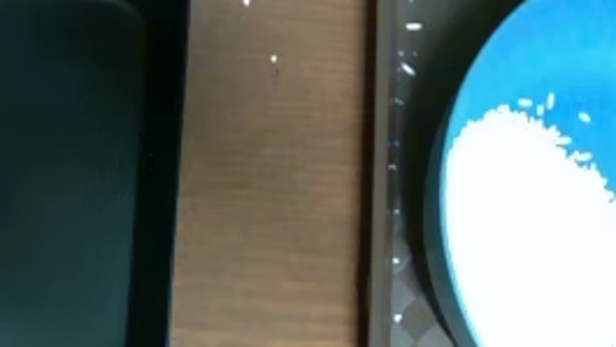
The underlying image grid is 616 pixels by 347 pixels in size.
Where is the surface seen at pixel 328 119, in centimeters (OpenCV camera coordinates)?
(0.7, -2.1, 32.2)

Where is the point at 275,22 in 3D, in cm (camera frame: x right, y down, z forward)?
(-1.5, -6.2, 32.3)

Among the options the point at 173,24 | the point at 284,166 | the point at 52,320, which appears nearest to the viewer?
the point at 52,320

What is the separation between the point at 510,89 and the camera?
1.122 ft

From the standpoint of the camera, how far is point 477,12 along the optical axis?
35.3cm

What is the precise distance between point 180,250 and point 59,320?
54mm

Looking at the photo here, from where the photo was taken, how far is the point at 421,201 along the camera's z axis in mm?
324

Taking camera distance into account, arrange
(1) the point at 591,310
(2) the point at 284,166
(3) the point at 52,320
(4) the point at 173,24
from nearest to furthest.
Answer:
(3) the point at 52,320 < (4) the point at 173,24 < (2) the point at 284,166 < (1) the point at 591,310

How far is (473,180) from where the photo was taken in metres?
0.329

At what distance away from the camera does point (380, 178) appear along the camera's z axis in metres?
0.317

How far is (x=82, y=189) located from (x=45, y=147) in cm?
2.1

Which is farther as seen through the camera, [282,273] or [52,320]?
[282,273]

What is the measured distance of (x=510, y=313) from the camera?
32.3 cm

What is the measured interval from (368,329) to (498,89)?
0.114 metres

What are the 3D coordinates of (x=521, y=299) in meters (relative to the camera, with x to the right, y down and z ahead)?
(0.085, 0.052, 0.327)

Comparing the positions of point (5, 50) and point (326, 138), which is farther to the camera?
point (326, 138)

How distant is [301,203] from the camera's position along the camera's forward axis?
1.016 ft

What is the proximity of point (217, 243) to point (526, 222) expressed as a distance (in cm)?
13.1

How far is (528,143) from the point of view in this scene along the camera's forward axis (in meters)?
0.343

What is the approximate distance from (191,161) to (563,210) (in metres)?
0.159

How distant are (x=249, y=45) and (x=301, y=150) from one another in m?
0.048

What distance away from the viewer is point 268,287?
11.71 inches

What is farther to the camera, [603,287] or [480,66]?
[603,287]
